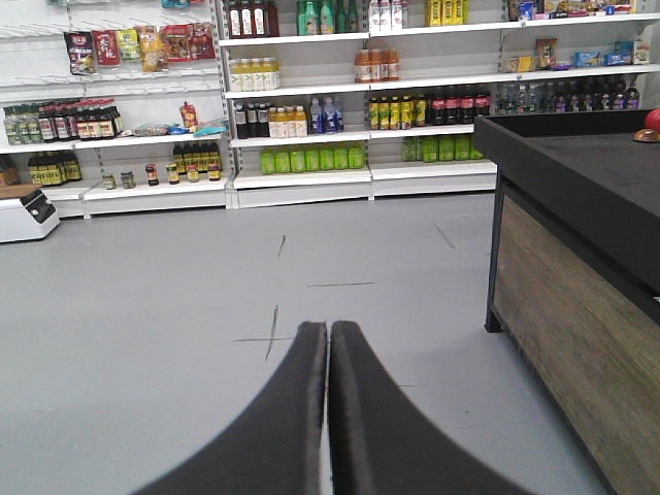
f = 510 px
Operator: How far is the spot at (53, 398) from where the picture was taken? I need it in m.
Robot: 1.58m
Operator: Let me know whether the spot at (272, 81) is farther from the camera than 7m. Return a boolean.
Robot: False
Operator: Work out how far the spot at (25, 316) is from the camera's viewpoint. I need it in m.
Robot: 2.08m
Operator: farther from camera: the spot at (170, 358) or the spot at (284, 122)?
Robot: The spot at (284, 122)
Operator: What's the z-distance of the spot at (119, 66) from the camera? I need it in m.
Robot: 3.28m
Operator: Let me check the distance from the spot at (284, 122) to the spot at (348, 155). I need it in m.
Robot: 0.48m
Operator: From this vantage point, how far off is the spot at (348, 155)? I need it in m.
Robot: 3.34m
